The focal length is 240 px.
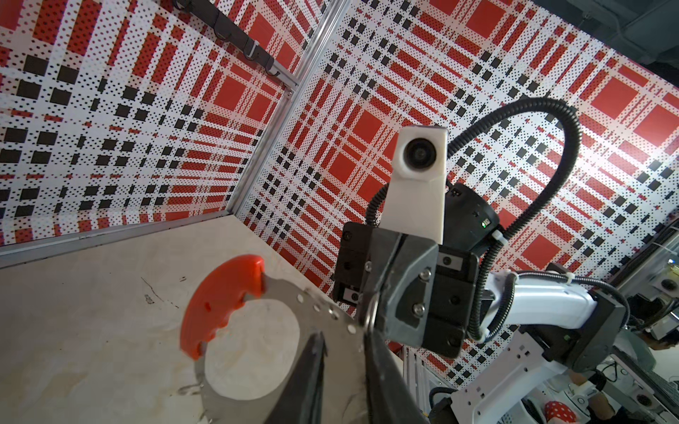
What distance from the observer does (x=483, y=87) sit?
0.640 m

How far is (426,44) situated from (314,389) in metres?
0.793

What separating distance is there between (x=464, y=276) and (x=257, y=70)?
2.116 feet

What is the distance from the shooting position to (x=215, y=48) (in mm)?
476

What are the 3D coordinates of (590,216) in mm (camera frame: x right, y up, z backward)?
(642, -17, -623)

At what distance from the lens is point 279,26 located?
0.570m

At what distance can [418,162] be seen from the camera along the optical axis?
169mm

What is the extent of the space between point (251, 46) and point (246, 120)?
0.219 m

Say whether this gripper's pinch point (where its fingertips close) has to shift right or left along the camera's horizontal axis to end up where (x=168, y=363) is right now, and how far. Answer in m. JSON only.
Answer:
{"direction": "left", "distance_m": 0.275}

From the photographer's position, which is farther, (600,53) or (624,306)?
(600,53)

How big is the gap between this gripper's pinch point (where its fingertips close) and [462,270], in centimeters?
11.6

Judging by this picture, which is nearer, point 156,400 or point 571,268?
point 156,400

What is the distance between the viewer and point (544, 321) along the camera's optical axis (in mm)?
329

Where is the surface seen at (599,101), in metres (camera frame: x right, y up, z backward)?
(0.628, 0.249, -0.586)

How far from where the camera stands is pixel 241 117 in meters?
0.656

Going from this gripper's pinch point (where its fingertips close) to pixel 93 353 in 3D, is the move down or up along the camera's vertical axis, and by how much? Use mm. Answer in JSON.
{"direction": "down", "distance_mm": 136}

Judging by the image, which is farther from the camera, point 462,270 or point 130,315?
point 130,315

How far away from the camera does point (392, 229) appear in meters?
0.193

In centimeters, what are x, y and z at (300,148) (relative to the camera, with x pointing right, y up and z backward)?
(-14.4, 18.9, -78.7)

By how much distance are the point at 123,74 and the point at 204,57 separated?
5.53 inches

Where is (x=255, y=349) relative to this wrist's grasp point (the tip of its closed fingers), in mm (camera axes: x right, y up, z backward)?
(-178, -210, -383)

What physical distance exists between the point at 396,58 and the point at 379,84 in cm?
7.8

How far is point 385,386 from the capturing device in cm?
6.6

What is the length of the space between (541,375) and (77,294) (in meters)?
0.731

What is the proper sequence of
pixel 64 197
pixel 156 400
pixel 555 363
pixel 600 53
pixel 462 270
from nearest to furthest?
pixel 462 270
pixel 156 400
pixel 555 363
pixel 64 197
pixel 600 53

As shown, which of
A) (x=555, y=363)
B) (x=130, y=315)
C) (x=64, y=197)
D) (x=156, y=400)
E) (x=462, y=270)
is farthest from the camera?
(x=64, y=197)

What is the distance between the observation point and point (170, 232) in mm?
584
